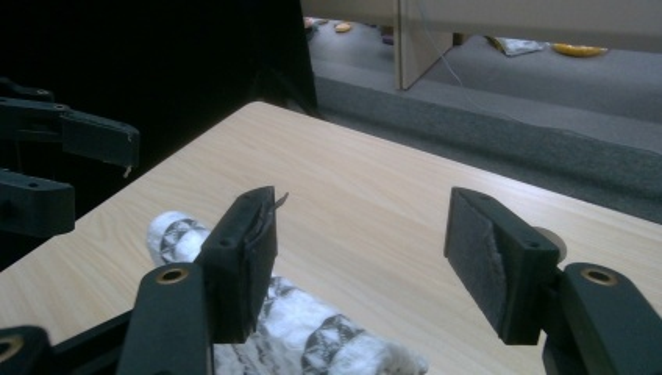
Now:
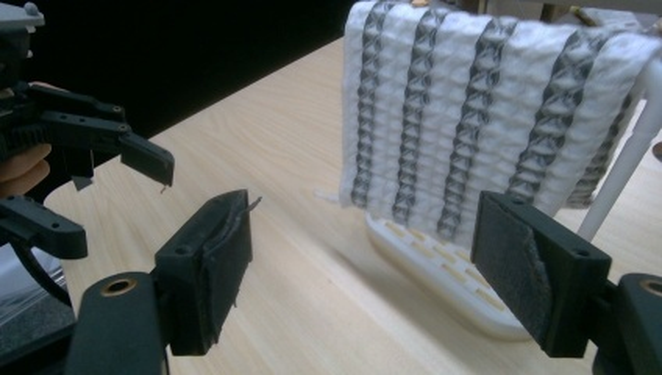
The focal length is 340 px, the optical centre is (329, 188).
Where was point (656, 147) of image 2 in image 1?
hidden
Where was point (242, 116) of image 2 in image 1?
[132, 218]
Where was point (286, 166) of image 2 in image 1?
hidden
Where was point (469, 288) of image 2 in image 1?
out of view
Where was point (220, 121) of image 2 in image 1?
[108, 225]
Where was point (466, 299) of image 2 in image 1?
out of view
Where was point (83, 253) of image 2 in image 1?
moved
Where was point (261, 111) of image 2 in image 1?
[153, 210]
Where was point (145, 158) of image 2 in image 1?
moved
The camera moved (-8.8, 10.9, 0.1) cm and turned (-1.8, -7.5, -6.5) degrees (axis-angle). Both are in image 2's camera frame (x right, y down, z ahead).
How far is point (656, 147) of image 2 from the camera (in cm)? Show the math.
In image 1: hidden, so can't triangulate
Depth ≈ 33.6 cm
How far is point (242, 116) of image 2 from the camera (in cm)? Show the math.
In image 1: (132, 218)
Lens distortion: small
With the camera's turn undone = (132, 218) rotated by (1.8, 7.5, 6.5) degrees = (186, 187)
Shift in y = 187 - 116 = 71 px
Pixels from centre = 187 - 188 = -1 px
Depth = (focal length * move down - pixels from centre * move ahead) / shift = (340 * 10.9 - (-1) * 0.1) / 71 = (3706 - (-0.1)) / 71 = 3706.1 / 71 = 52.2 cm
